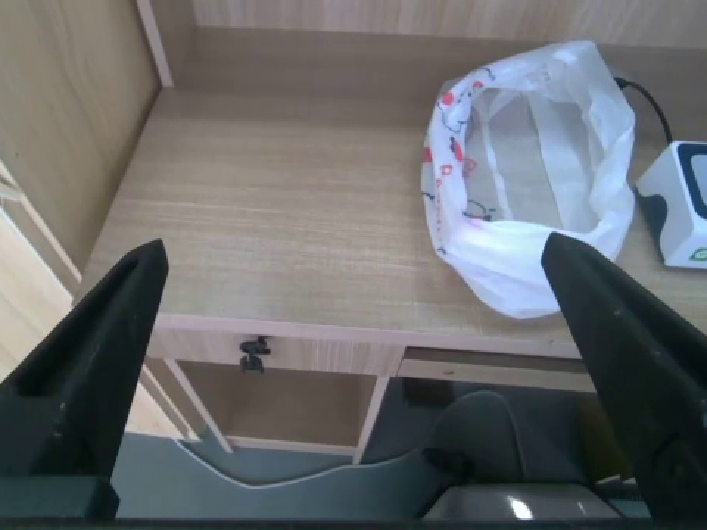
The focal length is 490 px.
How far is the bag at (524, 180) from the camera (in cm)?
48.3
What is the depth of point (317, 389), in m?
0.993
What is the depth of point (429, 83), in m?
0.622
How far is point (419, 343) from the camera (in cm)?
43.2
